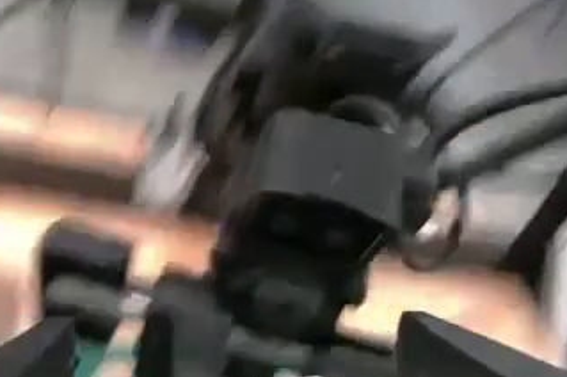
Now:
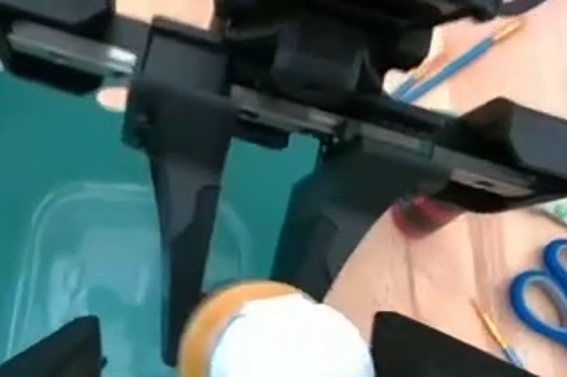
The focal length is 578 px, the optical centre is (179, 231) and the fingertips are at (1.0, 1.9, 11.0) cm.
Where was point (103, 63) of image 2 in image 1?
[120, 307]
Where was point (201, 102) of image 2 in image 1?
[203, 318]
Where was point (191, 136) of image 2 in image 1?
[196, 345]
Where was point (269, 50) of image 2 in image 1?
[250, 289]
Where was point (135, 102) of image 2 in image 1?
[151, 325]
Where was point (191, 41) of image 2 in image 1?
[190, 283]
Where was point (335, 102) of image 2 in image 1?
[304, 330]
